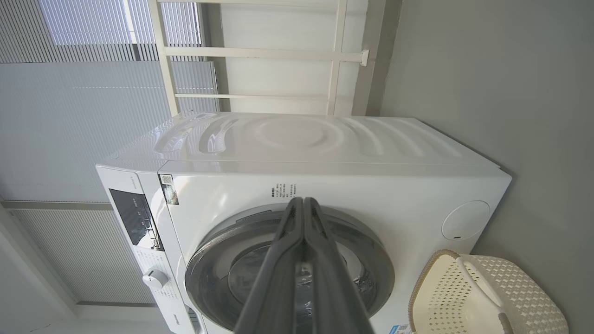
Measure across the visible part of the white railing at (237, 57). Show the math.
Physical size ≈ 88.9 cm
Edge pixels: (159, 58), (367, 56)
Size in pixels = √((367 - 159)² + (58 - 56)²) = 208 px
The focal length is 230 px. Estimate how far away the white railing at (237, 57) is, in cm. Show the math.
Depth = focal length × physical size / size in pixels = 230 × 88.9 / 208 = 98.3 cm
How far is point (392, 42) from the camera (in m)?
0.958
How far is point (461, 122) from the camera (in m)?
0.590
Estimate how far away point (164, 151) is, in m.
0.461
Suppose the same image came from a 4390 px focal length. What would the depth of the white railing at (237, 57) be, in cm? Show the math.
Depth = focal length × physical size / size in pixels = 4390 × 88.9 / 208 = 1876.3 cm
